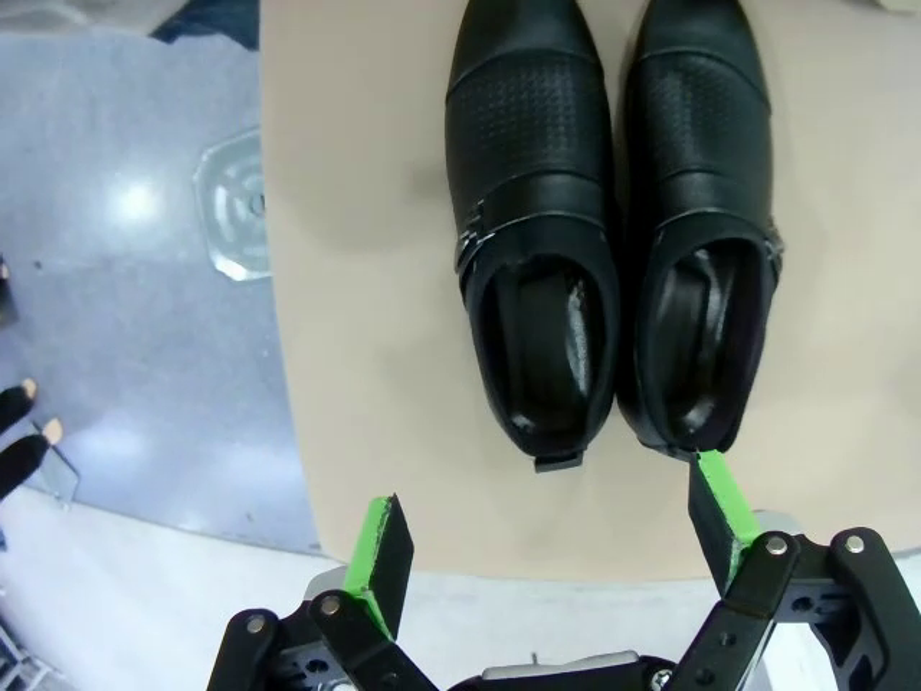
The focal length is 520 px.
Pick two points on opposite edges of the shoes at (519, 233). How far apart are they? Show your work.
True size ≈ 7.3 cm
Opposite edges: (458, 237), (616, 227)
Apparent size = √((616 − 458)² + (237 − 227)²) = 158 px
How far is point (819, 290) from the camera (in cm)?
28.9
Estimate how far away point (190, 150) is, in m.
1.208
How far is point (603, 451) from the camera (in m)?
0.345
